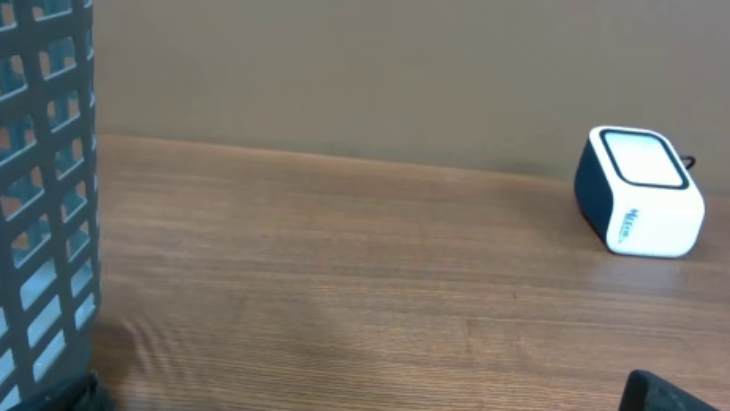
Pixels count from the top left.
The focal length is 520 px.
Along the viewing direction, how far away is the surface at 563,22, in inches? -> 22.4in or so.
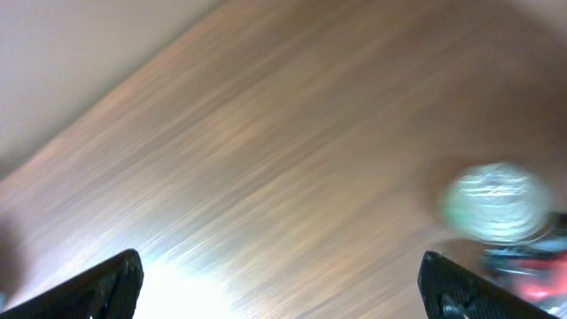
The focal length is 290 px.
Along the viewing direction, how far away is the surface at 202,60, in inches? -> 15.4in or so.
